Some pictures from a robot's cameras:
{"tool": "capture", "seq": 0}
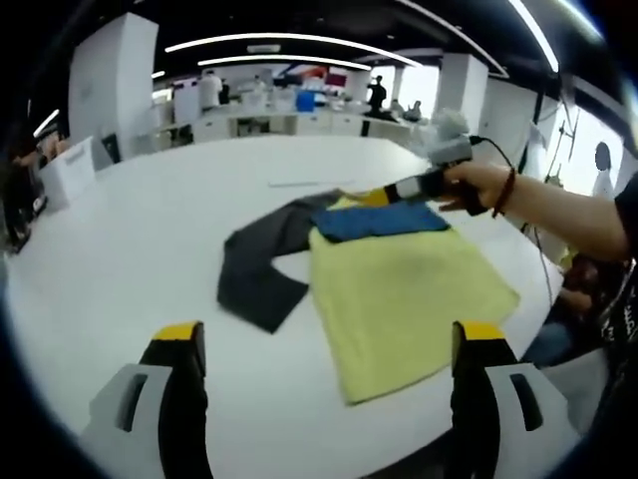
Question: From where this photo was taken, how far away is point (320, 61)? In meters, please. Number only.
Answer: 4.73

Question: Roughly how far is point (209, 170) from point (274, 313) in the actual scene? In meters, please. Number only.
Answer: 0.55

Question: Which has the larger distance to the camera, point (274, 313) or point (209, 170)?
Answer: point (209, 170)

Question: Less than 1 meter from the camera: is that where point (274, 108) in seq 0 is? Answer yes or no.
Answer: no

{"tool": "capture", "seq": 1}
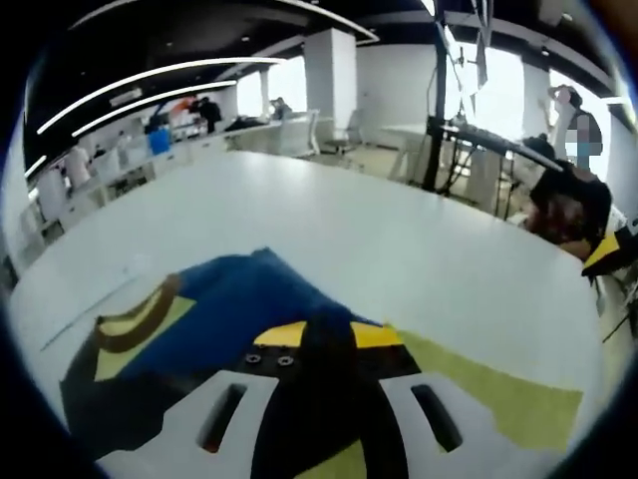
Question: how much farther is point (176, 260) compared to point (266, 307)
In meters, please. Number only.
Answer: 0.05

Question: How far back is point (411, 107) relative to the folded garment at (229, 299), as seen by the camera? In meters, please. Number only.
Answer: 3.32

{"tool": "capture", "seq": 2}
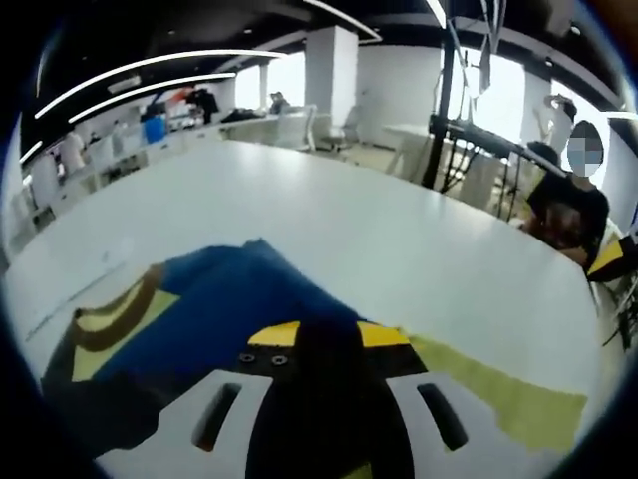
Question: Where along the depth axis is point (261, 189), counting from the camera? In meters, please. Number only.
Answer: 0.31

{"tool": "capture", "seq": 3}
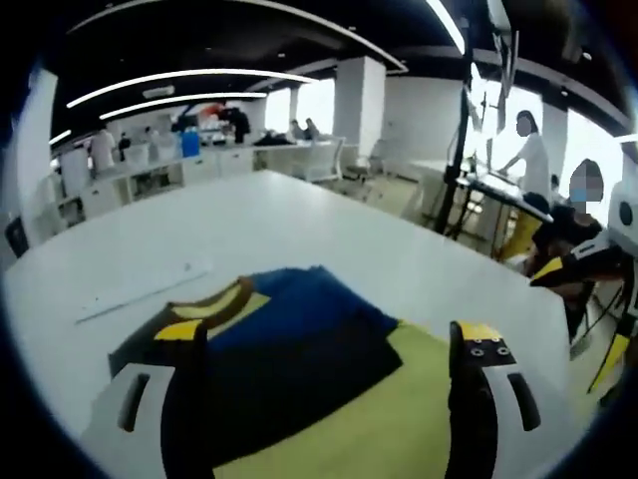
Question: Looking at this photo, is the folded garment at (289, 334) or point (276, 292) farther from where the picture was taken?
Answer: point (276, 292)

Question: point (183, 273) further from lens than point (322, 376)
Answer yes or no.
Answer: yes

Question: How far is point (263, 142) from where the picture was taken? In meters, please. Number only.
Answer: 2.31

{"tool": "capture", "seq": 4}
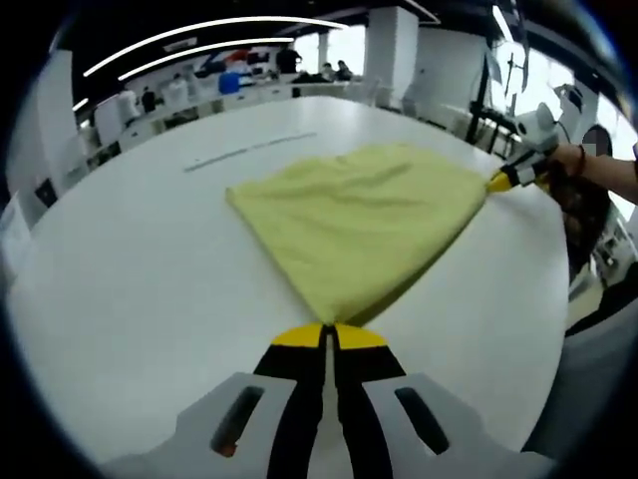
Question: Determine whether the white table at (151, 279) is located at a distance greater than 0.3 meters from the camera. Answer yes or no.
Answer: no

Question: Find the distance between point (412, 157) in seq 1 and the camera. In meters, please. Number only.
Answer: 1.71

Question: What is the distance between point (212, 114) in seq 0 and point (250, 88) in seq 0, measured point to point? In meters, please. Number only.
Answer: 3.67

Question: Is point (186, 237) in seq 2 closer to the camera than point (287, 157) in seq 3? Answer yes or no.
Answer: yes

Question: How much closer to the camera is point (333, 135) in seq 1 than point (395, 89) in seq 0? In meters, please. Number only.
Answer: 1.62

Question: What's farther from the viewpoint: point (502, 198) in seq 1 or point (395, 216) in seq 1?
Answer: point (502, 198) in seq 1

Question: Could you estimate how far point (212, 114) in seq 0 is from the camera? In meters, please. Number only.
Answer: 1.94

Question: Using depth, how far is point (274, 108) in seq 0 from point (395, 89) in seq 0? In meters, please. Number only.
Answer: 4.58

